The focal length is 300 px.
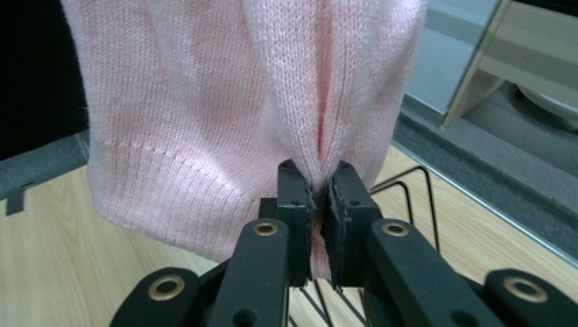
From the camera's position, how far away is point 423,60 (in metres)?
1.348

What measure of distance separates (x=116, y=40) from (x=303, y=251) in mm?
92

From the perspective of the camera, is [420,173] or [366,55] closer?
[366,55]

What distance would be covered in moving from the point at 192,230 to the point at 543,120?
1864mm

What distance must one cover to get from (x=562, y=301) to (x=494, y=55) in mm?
1394

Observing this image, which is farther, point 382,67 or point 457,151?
point 457,151

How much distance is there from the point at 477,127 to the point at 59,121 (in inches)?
73.78

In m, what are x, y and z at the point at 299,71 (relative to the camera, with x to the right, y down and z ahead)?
(0.003, -0.026, 0.083)

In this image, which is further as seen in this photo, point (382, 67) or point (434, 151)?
point (434, 151)

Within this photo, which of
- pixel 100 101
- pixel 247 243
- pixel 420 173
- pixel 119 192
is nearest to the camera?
pixel 247 243

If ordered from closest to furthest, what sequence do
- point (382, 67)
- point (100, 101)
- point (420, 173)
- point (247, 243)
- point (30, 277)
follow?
point (247, 243) < point (382, 67) < point (100, 101) < point (30, 277) < point (420, 173)

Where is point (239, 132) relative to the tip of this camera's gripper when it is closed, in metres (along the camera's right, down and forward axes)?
(-0.030, -0.020, 0.017)

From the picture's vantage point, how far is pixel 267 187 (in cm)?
13.1

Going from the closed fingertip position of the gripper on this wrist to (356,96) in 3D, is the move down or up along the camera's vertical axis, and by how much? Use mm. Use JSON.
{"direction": "up", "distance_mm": 26}

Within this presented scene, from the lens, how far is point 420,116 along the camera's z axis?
1.490m

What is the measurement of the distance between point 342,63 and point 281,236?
4.9 cm

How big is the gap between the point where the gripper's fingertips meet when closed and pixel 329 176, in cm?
1.7

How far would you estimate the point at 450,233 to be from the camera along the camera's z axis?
391mm

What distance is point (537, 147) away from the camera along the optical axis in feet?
4.339

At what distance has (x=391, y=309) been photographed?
0.062m

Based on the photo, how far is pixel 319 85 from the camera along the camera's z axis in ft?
0.280

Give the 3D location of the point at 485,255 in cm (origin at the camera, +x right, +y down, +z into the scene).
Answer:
(24.9, 11.6, 37.0)

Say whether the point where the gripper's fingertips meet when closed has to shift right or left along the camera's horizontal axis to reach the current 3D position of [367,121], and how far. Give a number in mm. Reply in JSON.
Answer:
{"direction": "right", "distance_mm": 20}

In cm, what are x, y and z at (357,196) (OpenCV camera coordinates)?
(1.9, 0.9, 8.1)

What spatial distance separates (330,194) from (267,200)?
0.020 m

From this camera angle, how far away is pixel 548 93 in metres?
1.061

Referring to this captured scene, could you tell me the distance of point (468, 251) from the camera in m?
0.374
